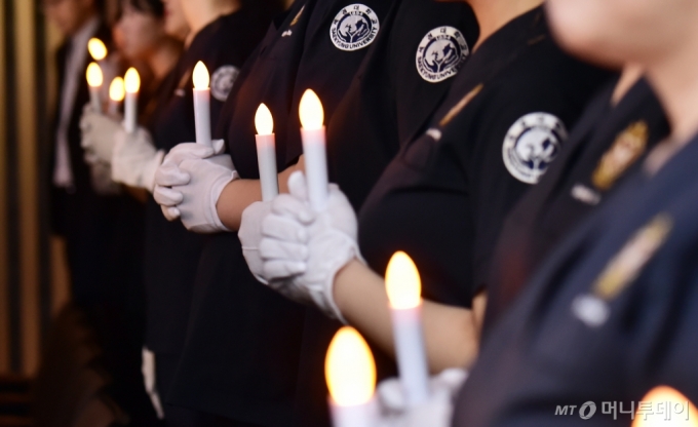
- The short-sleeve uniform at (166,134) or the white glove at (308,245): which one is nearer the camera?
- Closer: the white glove
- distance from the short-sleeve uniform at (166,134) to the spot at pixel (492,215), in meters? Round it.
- About 1.20 m, straight-line.
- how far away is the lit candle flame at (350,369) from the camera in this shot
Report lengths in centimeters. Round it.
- Its depth is about 89 cm.
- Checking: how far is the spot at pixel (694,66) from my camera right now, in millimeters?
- Estimated at 894 mm.
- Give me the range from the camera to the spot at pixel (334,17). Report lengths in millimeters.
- The spot at pixel (334,17) sits about 1724 mm away.
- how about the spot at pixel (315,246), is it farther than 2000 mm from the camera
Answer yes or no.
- No.
